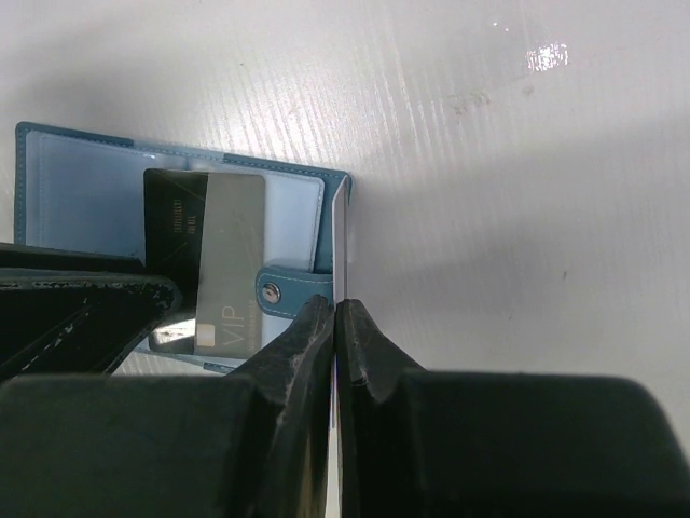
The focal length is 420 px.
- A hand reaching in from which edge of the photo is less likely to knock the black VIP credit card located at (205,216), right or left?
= right
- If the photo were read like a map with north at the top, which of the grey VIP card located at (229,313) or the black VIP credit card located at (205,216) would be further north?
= the black VIP credit card
